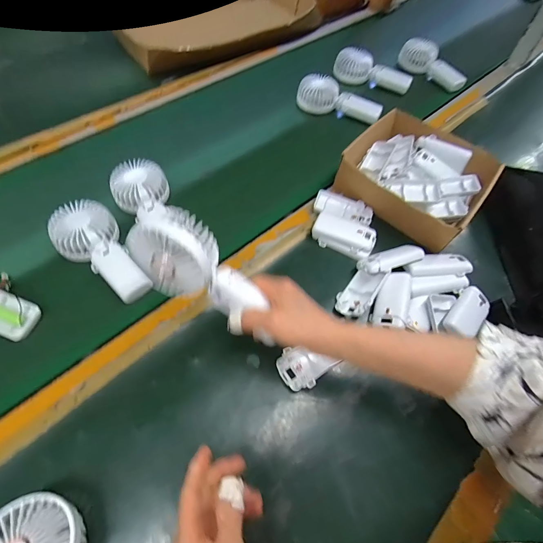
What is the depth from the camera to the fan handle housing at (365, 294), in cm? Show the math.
Edge pixels: (335, 311), (389, 272)
Real size across the view: about 9.2 cm
Size in the image = sqrt((389 - 335)^2 + (311 - 272)^2) = 67 px
Focal length: about 320 px
Distance = focal length * real size / size in the image = 320 * 9.2 / 67 = 43.9 cm
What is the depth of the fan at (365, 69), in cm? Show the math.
Edge pixels: (334, 62), (412, 78)
Real size across the view: about 19.2 cm
Size in the image = sqrt((412 - 334)^2 + (78 - 62)^2) = 80 px
Distance = focal length * real size / size in the image = 320 * 19.2 / 80 = 76.8 cm
